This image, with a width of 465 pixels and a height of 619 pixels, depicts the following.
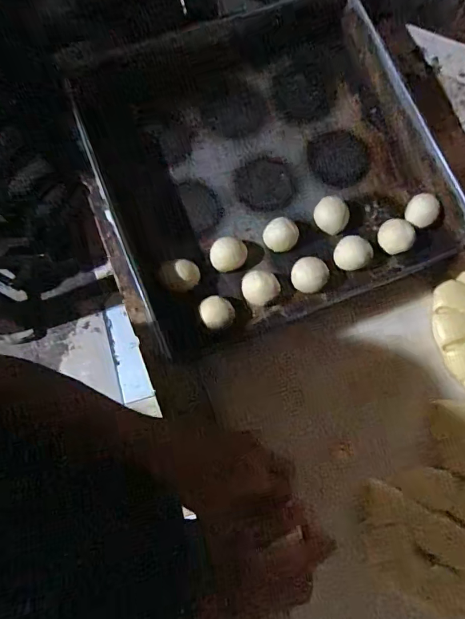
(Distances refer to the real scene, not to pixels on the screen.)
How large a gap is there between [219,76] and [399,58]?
0.28 meters

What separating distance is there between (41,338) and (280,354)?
1215mm

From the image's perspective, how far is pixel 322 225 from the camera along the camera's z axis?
60.2 cm

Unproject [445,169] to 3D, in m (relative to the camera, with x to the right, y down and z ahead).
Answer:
(0.279, -0.180, 0.561)

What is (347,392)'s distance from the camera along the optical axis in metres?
0.55

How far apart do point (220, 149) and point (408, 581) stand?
612 millimetres

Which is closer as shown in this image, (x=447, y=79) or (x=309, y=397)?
(x=309, y=397)

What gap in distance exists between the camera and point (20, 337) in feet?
5.06

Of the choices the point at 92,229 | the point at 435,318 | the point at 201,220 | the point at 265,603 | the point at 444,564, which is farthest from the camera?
the point at 92,229

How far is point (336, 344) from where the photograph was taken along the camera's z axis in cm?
56.3

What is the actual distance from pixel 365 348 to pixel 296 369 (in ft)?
0.31

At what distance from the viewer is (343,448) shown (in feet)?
1.72

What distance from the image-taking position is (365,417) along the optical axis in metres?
0.53

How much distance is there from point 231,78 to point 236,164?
0.13 m

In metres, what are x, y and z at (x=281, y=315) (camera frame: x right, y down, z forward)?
(0.067, 0.010, 0.572)

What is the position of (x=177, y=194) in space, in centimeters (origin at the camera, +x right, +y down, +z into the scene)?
(-7.6, -16.2, 63.9)

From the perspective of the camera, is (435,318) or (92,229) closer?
(435,318)

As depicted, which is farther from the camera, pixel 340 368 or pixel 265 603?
pixel 340 368

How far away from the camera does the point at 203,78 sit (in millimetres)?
672

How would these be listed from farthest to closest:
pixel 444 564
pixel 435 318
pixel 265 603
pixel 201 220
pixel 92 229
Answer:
pixel 92 229 → pixel 201 220 → pixel 435 318 → pixel 444 564 → pixel 265 603

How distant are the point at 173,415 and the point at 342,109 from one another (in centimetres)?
50.6

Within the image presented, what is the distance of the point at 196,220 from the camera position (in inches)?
24.90

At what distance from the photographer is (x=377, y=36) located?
65.0 cm
